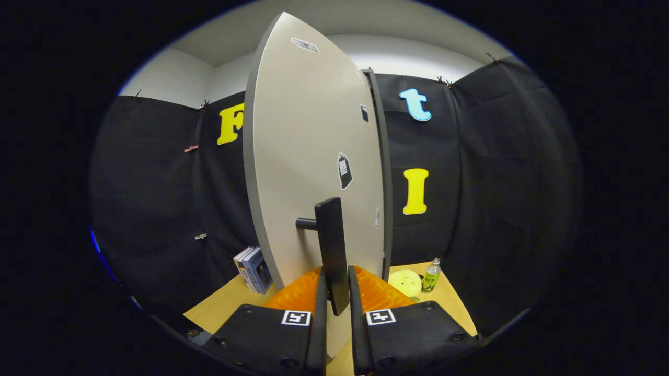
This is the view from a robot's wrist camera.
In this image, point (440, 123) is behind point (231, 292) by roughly 20.9 cm.
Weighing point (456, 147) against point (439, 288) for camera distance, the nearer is point (439, 288).
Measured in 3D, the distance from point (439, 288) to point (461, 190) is 63.0 cm.
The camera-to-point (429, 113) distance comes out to 75.4 cm.
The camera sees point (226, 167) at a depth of 84.9 cm.
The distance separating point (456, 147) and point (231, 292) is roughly 145.8 cm.
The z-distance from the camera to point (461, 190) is 79.2 cm.
